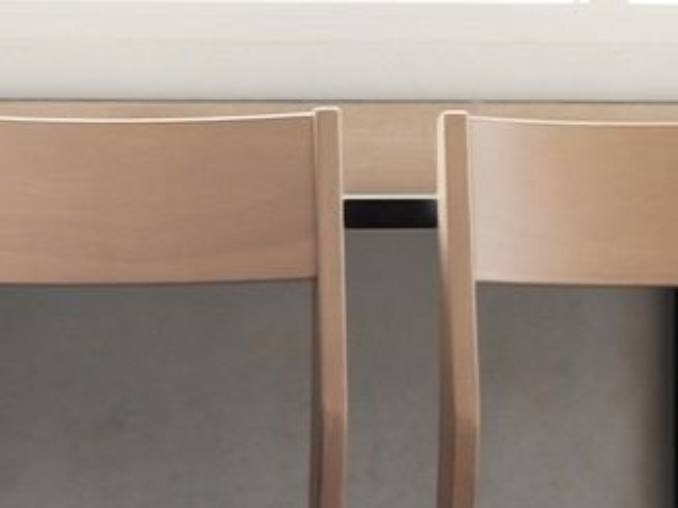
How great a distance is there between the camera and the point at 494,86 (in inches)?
76.7

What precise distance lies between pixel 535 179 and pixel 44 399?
2.21 feet

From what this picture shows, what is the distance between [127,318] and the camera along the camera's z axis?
6.33 feet

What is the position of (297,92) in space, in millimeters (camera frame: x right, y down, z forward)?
(-51, -194, 1890)

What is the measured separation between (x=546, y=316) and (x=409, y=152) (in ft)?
1.23

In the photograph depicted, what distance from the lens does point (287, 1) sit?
1.92 metres

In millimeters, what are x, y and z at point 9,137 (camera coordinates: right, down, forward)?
(-327, -116, 1530)

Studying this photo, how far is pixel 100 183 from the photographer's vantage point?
1556 mm

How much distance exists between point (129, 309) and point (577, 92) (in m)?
0.61

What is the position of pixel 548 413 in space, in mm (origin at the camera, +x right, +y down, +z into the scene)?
(259, 201, 2026)

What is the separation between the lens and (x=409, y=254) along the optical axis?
6.50 feet

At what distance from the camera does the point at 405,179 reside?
5.72 ft

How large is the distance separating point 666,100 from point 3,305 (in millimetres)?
839

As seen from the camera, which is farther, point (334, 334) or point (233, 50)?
point (233, 50)

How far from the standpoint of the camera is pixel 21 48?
6.04ft

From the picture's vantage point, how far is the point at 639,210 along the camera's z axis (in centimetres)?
167

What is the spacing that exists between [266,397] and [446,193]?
1.63 feet

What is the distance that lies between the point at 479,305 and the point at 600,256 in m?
0.35

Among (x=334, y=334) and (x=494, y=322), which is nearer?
(x=334, y=334)

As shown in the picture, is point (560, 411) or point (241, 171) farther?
point (560, 411)

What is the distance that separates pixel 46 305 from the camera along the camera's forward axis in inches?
75.1
